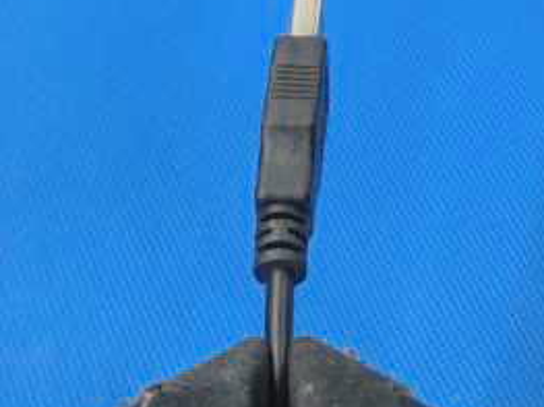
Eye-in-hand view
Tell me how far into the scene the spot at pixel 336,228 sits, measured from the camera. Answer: 9.9 inches
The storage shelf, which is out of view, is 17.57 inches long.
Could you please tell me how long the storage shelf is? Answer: 17.57 inches
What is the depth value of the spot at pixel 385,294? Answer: 9.6 inches
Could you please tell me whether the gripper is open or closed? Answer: Closed, or nearly so
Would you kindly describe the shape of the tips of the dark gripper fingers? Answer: They are angular, with sloping edges that rise towards the middle where they meet.
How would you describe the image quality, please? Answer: Slightly soft and low-resolution
